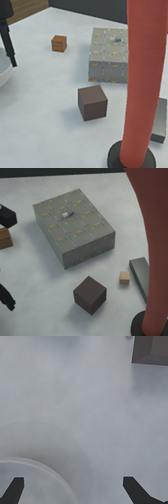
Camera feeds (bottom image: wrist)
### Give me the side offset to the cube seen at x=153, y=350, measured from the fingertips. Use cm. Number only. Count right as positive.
9.8

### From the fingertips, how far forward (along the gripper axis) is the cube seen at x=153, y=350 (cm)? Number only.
7.2

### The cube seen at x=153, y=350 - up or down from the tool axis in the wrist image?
up

